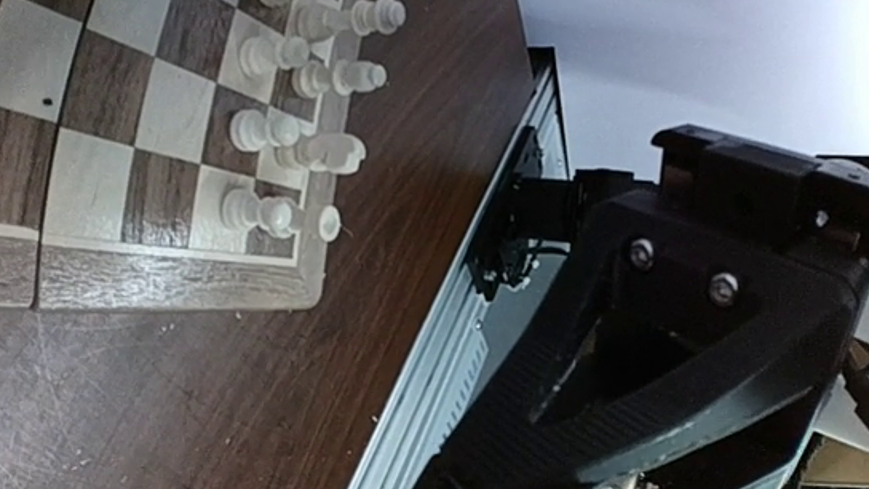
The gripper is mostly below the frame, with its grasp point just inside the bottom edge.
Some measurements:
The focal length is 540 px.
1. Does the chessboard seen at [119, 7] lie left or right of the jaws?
left
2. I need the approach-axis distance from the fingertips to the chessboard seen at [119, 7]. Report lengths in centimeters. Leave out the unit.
8.1
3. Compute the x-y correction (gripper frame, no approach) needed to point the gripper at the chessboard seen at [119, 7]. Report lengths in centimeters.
left: 12.0, up: 8.7
